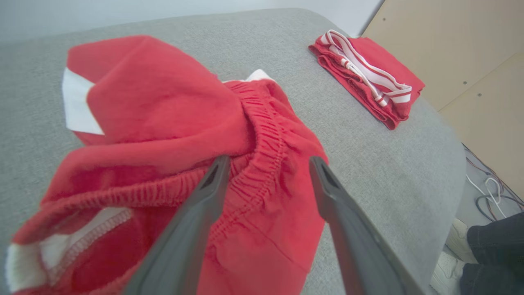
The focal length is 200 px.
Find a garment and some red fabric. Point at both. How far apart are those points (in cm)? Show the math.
Garment: at (377, 79), depth: about 28.4 cm
Red fabric: at (391, 114), depth: about 27.3 cm
Gap in the image plane: about 5.5 cm
Depth gap = 28.4 - 27.3 = 1.1 cm
Distance = sqrt(gap in the image plane^2 + depth gap^2) = sqrt(5.5^2 + 1.1^2) = 5.6 cm
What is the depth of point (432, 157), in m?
0.293
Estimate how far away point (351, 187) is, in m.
0.204
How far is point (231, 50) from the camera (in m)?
0.258
